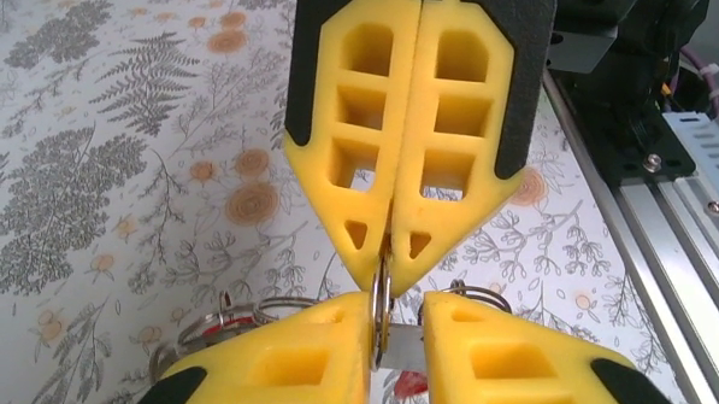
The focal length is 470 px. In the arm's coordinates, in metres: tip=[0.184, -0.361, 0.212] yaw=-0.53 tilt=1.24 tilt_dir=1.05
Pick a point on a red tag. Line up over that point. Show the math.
Red tag: pixel (411, 384)
Spot straight below the gripper: below the picture
Error right in the picture ≈ 0.000 m
Error up in the picture ≈ 0.047 m
Picture right, in the arm's axes = (cos(yaw), sin(yaw)) = (cos(-0.53), sin(-0.53)) = (0.863, -0.506)
Picture up, in the arm's axes = (-sin(yaw), cos(yaw)) = (0.506, 0.863)
Move = error right · picture right + error up · picture up = 0.000 · (0.863, -0.506) + 0.047 · (0.506, 0.863) = (0.024, 0.041) m
Goal = tip + move = (0.184, -0.361) + (0.024, 0.041) = (0.208, -0.320) m
Length of the move = √(0.024² + 0.041²) = 0.048 m
Lined up to begin with (within 0.02 m)? 0.048 ≥ 0.02, so no
